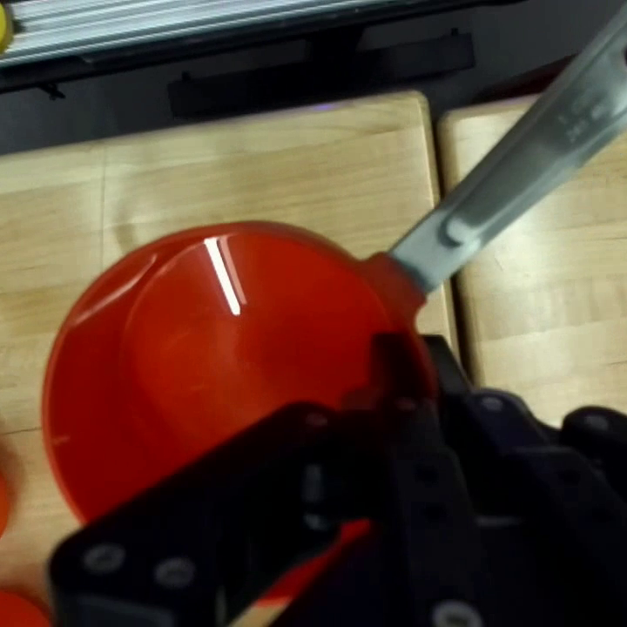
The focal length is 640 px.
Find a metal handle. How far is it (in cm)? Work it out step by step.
Location: (599, 97)
Endpoints: (527, 111), (577, 168)
Size in the image = √((577 − 527)² + (168 − 111)²) = 76 px
True size ≈ 1.7 cm
Depth = focal length × true size ÷ size in the image = 640 × 1.7 ÷ 76 = 14.3 cm
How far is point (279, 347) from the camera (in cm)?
17.9
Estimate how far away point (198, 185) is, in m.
0.34
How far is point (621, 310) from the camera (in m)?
0.36
